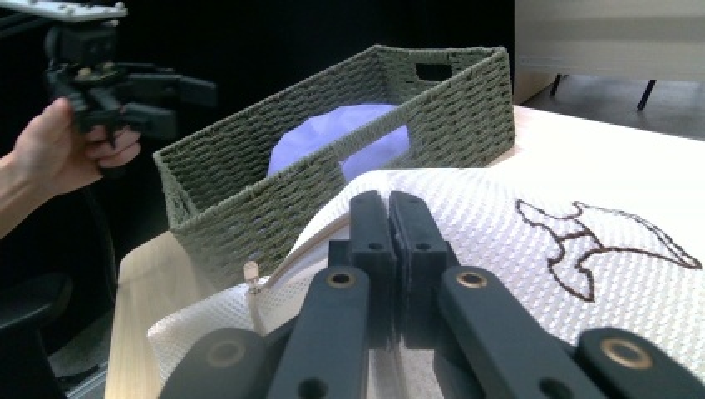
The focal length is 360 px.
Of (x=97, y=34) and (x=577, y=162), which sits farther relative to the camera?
(x=577, y=162)

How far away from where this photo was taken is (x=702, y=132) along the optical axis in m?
1.336

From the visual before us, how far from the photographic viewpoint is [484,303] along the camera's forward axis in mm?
63

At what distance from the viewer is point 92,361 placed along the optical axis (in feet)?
4.316

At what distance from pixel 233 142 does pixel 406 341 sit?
0.501 meters

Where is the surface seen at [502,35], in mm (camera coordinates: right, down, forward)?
(499, -540, 1188)

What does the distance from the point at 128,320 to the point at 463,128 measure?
43.6cm

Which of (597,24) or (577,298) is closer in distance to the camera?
(577,298)

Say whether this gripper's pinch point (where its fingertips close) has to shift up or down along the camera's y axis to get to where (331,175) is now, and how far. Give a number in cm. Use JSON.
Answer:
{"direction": "up", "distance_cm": 2.8}

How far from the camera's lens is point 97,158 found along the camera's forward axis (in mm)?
364

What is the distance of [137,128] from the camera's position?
0.299 metres

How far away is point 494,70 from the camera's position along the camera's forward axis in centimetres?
39.0

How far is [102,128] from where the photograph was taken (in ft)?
1.112

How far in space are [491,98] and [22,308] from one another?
0.565 metres

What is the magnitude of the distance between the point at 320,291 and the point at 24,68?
1065 mm

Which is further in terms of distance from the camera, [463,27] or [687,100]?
[687,100]

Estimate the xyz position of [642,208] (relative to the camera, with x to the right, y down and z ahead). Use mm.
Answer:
(253, 8, 312)

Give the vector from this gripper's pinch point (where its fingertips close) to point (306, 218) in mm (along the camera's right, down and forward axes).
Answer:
(-51, 12, 227)

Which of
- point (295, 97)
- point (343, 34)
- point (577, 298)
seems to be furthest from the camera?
point (343, 34)

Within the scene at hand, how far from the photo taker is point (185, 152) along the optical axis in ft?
1.648

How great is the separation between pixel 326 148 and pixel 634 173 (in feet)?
0.985

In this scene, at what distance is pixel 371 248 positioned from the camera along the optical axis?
81mm

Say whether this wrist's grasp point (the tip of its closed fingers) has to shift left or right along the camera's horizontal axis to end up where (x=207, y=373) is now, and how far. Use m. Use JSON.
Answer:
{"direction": "left", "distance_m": 0.029}

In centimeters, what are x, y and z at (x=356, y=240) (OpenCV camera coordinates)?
(0.1, 0.9, 8.2)

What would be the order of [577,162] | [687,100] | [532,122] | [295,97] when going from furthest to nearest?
[687,100] → [295,97] → [532,122] → [577,162]

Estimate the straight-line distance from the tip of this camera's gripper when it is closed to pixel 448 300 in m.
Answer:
0.048

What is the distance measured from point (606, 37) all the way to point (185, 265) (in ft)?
4.633
